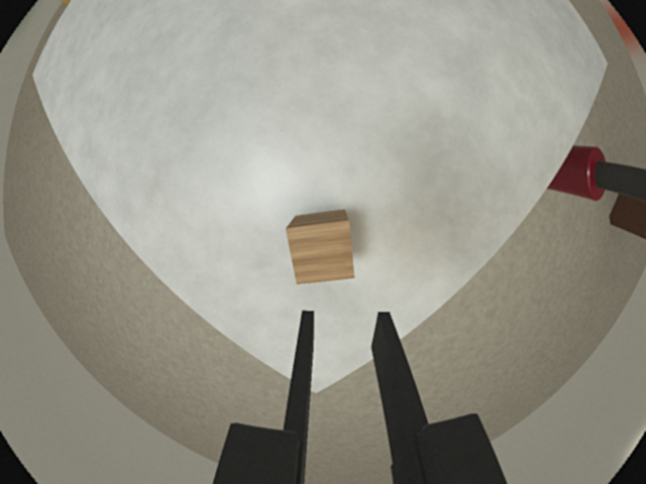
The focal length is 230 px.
- the block range from camera (inches): 7.4
- wrist-cam vertical offset from the tool axis to pixel (153, 94) (inches): up 6.9
- the block lateral side relative to the gripper: left
